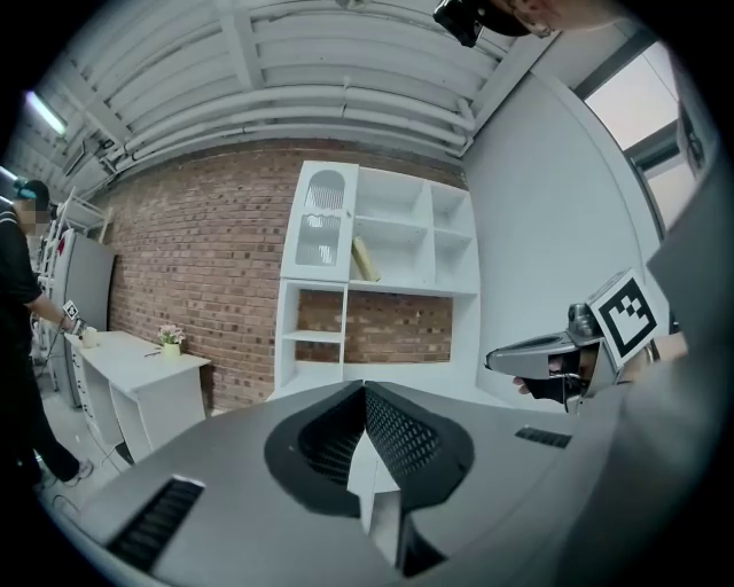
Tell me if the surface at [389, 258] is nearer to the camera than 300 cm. yes
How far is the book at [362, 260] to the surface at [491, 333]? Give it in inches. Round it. Estimated: 41 in.
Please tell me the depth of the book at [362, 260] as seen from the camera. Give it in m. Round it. The depth is 0.80 m.
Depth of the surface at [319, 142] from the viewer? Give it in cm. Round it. Approximately 115 cm.
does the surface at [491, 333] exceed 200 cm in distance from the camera no
